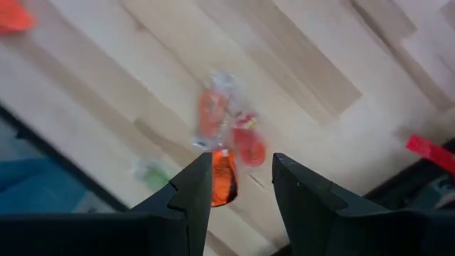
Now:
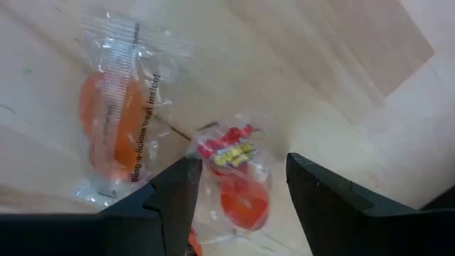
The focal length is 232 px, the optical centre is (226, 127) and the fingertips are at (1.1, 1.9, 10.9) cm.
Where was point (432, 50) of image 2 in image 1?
[361, 93]
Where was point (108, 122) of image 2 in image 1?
[210, 110]
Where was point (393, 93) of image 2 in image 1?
[343, 113]
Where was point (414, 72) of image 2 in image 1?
[353, 103]
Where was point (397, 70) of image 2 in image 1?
[343, 101]
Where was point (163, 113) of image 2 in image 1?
[228, 108]
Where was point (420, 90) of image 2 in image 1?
[358, 113]
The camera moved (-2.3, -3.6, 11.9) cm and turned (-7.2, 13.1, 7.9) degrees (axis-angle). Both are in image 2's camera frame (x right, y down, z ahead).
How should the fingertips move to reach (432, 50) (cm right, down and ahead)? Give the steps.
Same point in image 1: (361, 93)
Lens distortion: small
With the camera's turn undone = (361, 93) rotated by (7.2, -13.1, -7.9) degrees = (293, 53)
Disparity in x = 293 - 432 = -139 px
Pixels from centre = 293 - 226 = 67 px
Depth = (focal length * move right - pixels from centre * move ahead) / disparity = (232 * (-2.3) - 67 * 11.9) / (-139) = (-533.6 - 797.3) / (-139) = -1330.9 / (-139) = 9.6 cm
Right of the camera = (x - centre x) * depth / focal length = (432 - 226) * 9.6 / 232 = 8.5 cm
Down from the camera = (y - centre y) * depth / focal length = (50 - 127) * 9.6 / 232 = -3.2 cm
Offset = (right, down, depth) - fingertips = (8.5, -3.2, 9.6) - (1.1, 1.9, 10.9) = (7.4, -5.1, -1.3) cm
Is that point where the fingertips would close? no
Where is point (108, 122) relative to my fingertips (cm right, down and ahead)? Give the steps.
Same point in image 1: (210, 110)
Lens distortion: small
With the camera's turn undone = (210, 110) rotated by (7.2, -13.1, -7.9) degrees = (150, 85)
Disparity in x = 150 - 108 = 42 px
Pixels from centre = 150 - 226 = -76 px
Depth = (focal length * move right - pixels from centre * move ahead) / disparity = (232 * (-2.3) - (-76) * 11.9) / 42 = (-533.6 - (-904.4)) / 42 = 370.8 / 42 = 8.8 cm
Right of the camera = (x - centre x) * depth / focal length = (108 - 226) * 8.8 / 232 = -4.5 cm
Down from the camera = (y - centre y) * depth / focal length = (122 - 127) * 8.8 / 232 = -0.2 cm
Offset = (right, down, depth) - fingertips = (-4.5, -0.2, 8.8) - (1.1, 1.9, 10.9) = (-5.6, -2.1, -2.1) cm
Is that point where the fingertips would close? no
